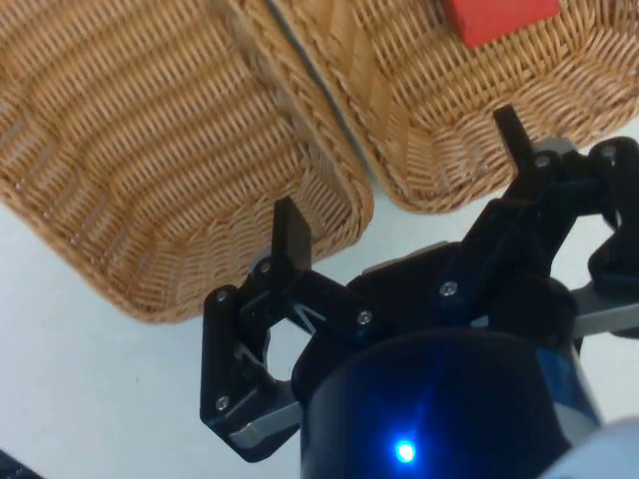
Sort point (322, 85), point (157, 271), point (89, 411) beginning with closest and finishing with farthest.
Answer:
1. point (322, 85)
2. point (157, 271)
3. point (89, 411)

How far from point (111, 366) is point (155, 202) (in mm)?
186

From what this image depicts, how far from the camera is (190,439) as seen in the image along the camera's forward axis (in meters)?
0.61

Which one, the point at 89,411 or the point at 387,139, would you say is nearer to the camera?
the point at 387,139

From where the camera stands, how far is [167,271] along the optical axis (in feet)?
1.49

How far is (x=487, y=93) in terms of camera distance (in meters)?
0.40

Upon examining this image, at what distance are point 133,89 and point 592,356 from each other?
0.46m

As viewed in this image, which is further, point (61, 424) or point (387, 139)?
point (61, 424)

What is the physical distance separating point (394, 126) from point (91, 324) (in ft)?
1.00

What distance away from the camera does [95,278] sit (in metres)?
0.42

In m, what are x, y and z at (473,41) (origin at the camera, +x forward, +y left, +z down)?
(0.324, -0.081, -0.111)

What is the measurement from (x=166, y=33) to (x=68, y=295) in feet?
0.78

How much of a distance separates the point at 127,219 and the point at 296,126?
143mm

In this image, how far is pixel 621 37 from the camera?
0.37m

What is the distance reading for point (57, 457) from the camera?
622 millimetres

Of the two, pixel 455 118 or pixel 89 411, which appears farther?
pixel 89 411

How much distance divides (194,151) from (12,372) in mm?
287

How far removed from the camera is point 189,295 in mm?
433

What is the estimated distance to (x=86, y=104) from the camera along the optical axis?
0.40 m

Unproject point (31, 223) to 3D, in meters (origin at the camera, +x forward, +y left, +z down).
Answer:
(0.391, 0.185, -0.017)

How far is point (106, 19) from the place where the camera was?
1.197 feet

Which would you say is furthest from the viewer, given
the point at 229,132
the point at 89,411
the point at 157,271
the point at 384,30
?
the point at 89,411

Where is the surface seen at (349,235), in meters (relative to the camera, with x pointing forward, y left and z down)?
(0.399, -0.019, -0.010)
